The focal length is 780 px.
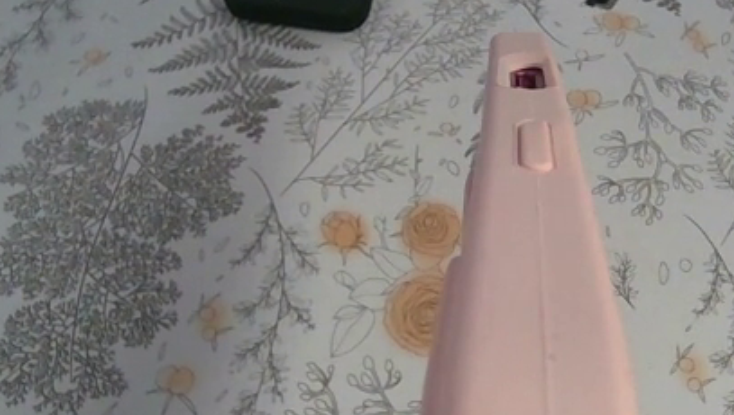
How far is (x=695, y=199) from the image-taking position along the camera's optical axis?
0.349m

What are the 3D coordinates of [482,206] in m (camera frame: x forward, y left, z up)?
(0.074, -0.011, 0.000)

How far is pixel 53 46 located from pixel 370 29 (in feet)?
0.515

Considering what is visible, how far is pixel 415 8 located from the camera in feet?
1.389

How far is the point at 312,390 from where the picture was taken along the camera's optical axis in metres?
0.321

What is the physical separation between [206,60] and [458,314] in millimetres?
370

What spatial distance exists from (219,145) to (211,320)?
8.9 centimetres

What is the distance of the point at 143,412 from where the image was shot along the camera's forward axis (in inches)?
12.76

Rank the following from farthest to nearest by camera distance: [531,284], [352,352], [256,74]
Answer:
[256,74] → [352,352] → [531,284]

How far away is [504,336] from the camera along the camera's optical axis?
0.202ft

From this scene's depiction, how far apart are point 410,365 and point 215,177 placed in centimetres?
12.9

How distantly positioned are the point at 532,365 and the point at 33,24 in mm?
429

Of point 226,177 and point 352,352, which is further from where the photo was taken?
point 226,177

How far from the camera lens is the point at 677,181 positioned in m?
0.355

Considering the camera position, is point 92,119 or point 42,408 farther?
point 92,119

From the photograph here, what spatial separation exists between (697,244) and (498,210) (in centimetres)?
29.8

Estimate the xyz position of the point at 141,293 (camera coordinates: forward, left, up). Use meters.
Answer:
(0.351, 0.093, -0.037)

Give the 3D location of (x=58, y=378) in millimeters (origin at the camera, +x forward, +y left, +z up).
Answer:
(335, 121, -69)

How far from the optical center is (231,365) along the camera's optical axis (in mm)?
330

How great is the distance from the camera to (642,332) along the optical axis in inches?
12.54

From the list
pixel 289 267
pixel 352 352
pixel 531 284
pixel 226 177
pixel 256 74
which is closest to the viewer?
pixel 531 284

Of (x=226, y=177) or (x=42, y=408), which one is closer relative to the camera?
(x=42, y=408)

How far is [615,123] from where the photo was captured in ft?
1.230
